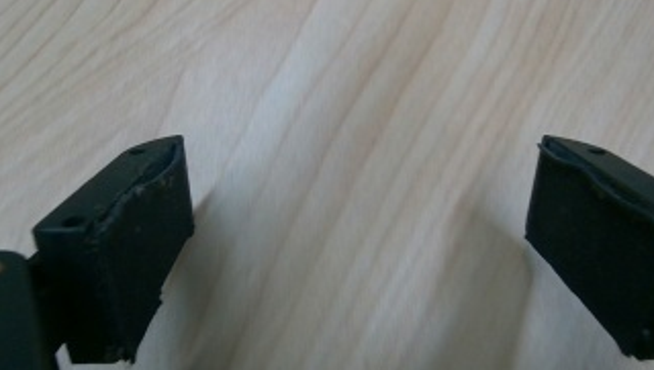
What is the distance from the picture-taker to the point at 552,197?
8.7 cm

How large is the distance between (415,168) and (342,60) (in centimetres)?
3.7

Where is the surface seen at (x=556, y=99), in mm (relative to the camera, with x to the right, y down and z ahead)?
(64, -24, 121)

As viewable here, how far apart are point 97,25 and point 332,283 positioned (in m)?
0.096

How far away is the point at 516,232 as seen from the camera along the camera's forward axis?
0.346 feet

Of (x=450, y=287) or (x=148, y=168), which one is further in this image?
(x=450, y=287)

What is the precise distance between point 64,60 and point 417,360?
116 millimetres

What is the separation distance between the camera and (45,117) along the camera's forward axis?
0.363 feet

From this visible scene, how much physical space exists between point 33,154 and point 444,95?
0.105 meters

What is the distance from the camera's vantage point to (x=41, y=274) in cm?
6.4

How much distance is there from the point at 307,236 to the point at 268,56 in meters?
0.052

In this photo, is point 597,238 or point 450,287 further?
point 450,287

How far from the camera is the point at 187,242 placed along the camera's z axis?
100mm

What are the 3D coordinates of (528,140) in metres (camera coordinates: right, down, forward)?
(0.053, -0.012, 0.116)

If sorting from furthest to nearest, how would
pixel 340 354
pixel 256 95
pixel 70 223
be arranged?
1. pixel 256 95
2. pixel 340 354
3. pixel 70 223

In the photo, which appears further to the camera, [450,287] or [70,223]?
[450,287]

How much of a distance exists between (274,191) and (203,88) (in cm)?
3.5

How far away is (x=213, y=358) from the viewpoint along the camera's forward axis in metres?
0.091

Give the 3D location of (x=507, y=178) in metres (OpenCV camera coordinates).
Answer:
(0.045, -0.002, 0.111)

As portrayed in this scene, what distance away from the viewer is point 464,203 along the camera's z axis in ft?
0.353

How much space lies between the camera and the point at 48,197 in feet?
0.337

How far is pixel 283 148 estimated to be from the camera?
0.111 m

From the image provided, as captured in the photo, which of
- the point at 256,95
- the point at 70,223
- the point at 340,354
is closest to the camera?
the point at 70,223
